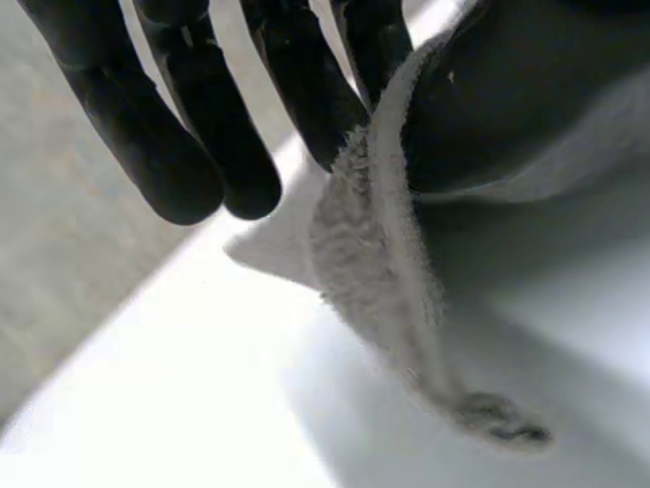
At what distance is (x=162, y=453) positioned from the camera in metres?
0.316

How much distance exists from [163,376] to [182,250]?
0.212 meters

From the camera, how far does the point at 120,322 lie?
540 mm

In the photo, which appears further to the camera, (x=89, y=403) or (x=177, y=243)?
(x=177, y=243)

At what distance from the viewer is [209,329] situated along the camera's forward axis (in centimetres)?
39.2

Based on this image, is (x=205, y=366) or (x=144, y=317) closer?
(x=205, y=366)

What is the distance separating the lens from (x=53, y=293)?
551mm

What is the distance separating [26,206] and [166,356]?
24.2 centimetres

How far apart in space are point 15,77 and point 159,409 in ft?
1.149

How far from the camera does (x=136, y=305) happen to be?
1.779 feet

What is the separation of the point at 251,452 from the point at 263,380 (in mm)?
46

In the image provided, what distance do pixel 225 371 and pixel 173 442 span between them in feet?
0.164

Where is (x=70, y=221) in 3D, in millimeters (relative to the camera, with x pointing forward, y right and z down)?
(542, -259, -23)

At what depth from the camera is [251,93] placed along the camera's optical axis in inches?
23.01

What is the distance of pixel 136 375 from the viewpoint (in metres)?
0.422

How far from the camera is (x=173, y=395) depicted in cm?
35.8

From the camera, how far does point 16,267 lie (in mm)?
532

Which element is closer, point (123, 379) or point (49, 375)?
point (123, 379)

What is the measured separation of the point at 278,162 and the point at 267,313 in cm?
25.5

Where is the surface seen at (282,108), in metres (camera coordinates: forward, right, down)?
(0.599, -0.048, -0.155)

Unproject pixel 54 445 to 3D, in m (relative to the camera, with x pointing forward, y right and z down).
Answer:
(0.434, -0.218, 0.162)
